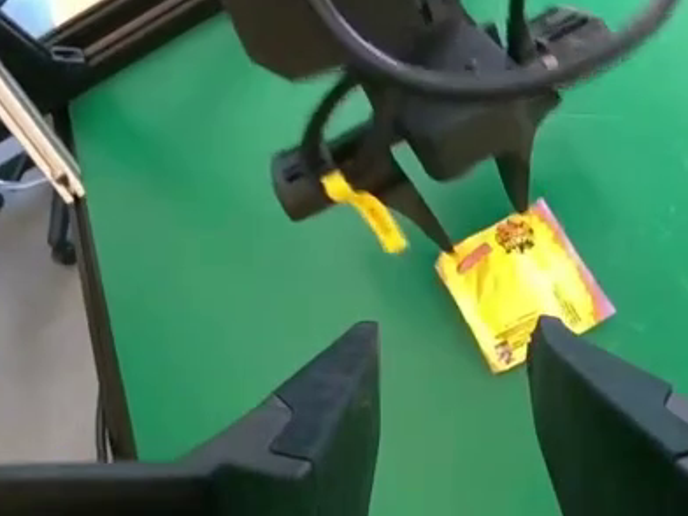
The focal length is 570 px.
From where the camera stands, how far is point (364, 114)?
421 millimetres

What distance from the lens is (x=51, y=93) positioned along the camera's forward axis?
0.520 metres

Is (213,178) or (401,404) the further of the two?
(213,178)

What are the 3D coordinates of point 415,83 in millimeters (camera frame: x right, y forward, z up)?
(25, 198, 61)

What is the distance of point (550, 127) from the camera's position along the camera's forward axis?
358 millimetres

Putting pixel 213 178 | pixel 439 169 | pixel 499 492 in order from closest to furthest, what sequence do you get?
pixel 439 169, pixel 499 492, pixel 213 178

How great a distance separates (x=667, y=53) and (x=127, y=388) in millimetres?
422

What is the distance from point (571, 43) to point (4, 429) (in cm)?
157.6

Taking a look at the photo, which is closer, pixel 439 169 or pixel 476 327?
pixel 439 169

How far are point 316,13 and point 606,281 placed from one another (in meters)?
0.226

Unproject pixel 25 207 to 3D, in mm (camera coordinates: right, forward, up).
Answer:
(-895, 1710, 143)

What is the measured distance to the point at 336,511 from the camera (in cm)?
6.6

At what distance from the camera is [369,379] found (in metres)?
0.083

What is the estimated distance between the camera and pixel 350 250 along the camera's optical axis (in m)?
0.378

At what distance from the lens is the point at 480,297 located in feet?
1.083

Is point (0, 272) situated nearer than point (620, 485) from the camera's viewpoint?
No

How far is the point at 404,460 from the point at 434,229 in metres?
0.130

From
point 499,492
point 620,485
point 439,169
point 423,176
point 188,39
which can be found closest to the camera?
point 620,485

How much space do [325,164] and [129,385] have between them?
8.95 inches

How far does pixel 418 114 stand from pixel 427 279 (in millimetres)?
137

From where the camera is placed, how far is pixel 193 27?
51.7 centimetres

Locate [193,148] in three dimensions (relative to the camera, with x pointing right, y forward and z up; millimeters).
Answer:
(-116, 461, 86)

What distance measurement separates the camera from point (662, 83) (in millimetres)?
341
